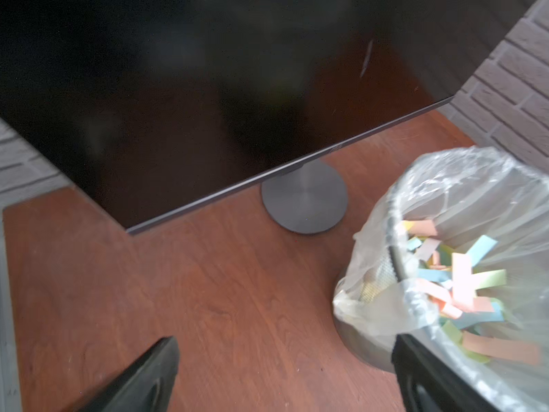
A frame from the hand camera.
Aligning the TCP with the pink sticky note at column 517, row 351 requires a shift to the right.
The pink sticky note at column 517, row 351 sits 24.7cm from the camera.
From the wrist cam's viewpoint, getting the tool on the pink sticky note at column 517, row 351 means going down.
